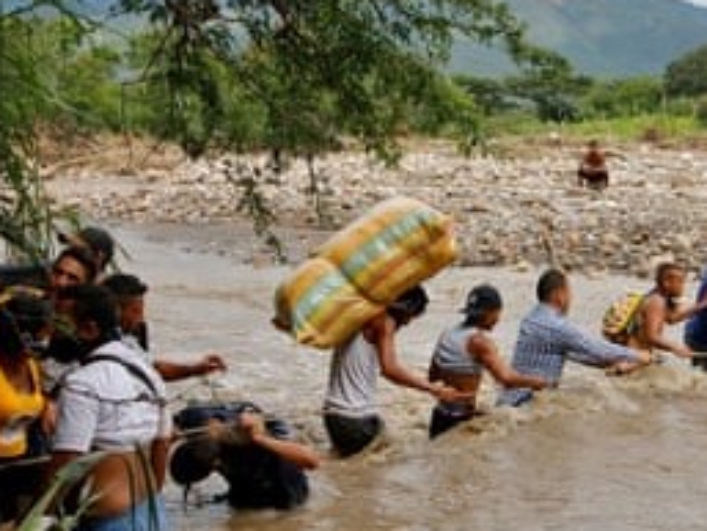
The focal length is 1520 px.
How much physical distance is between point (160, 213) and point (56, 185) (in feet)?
15.6

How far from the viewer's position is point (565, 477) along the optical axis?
849cm

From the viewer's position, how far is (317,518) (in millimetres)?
7755

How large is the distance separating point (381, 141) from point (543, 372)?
10.8 ft

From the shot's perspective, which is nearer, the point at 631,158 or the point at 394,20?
the point at 394,20

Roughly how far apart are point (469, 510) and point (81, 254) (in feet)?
8.27

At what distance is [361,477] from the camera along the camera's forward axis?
8.49 meters

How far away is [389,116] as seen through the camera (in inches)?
260

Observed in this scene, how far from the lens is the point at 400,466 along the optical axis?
8707 mm

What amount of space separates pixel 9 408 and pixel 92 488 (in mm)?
679

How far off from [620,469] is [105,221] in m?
17.0

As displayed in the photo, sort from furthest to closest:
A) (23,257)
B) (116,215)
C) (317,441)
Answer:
1. (116,215)
2. (317,441)
3. (23,257)

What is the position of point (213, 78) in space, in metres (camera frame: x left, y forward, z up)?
(0.58, 6.50, 0.79)

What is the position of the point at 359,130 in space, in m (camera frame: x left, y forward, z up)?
(-0.03, 6.55, 0.58)

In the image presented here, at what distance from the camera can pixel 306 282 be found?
27.0 feet

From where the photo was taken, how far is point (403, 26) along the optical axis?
20.4 ft

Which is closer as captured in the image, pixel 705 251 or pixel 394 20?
pixel 394 20

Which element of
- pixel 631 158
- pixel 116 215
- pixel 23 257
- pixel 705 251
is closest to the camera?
pixel 23 257

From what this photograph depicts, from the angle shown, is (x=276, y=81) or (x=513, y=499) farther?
(x=513, y=499)

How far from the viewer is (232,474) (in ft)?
25.8

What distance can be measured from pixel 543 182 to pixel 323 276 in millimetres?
17452

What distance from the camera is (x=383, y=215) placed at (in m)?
8.20

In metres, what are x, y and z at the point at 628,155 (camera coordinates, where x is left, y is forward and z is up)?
(-5.53, 30.26, 2.22)
